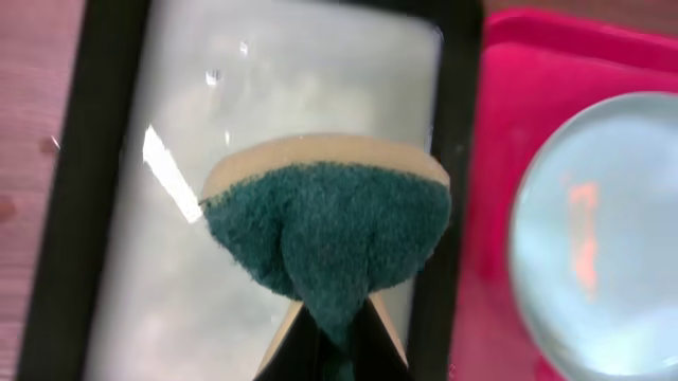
How much distance separates the camera from the green-and-tan sponge at (329, 233) (millimetres)? A rough figure will do. 73 millimetres
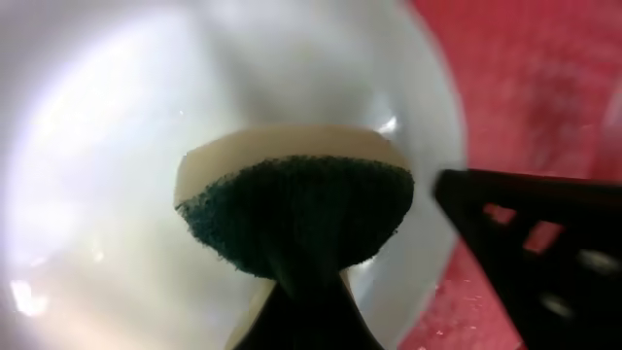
How much distance separates the camera from the white plate at (98, 146) (millimetres)? A rough figure will do. 99 millimetres
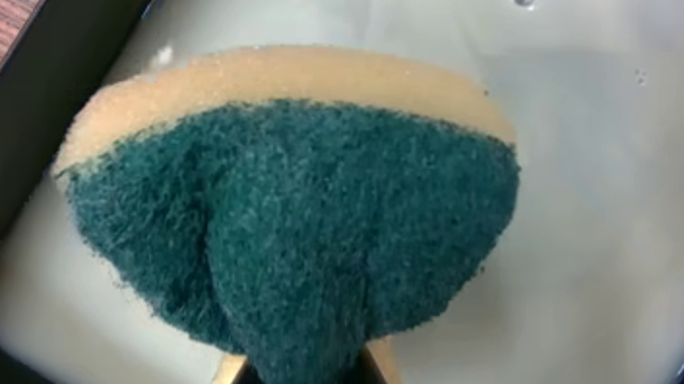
How much distance separates the camera from the sponge at (295, 220) (millimetres)? A rough figure will do. 74 millimetres
